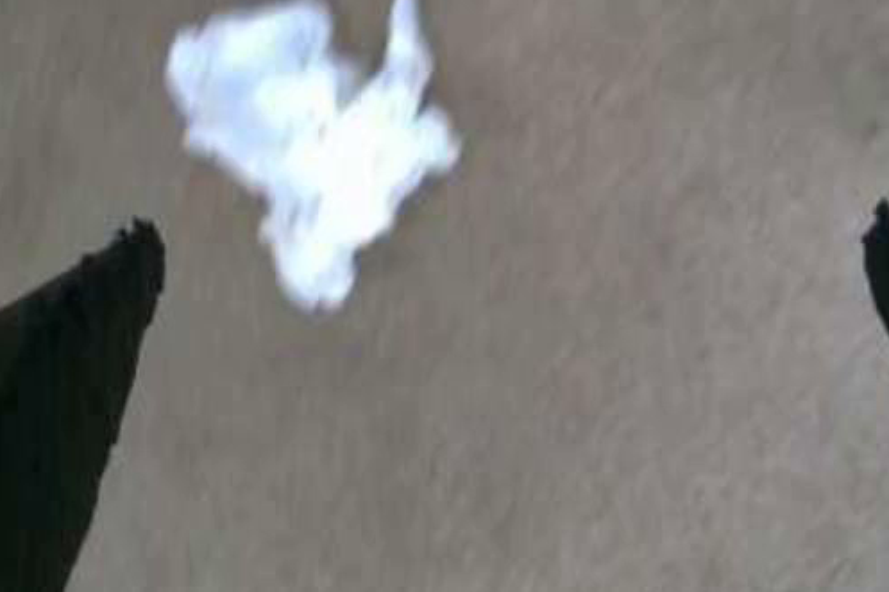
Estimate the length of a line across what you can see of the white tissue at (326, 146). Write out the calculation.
Real size ≈ 7.5 cm
Edges: (231, 174), (444, 113)
Apparent size = sqrt((444 - 231)^2 + (174 - 113)^2) = 222 px
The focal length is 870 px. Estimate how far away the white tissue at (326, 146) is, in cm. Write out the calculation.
Distance from the camera = focal length * real size / apparent size = 870 * 7.5 / 222 = 29.4 cm
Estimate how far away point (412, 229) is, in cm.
31.6
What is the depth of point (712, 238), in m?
0.334
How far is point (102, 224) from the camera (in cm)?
29.9
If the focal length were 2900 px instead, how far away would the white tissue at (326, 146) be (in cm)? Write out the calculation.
Distance from the camera = focal length * real size / apparent size = 2900 * 7.5 / 222 = 98.0 cm
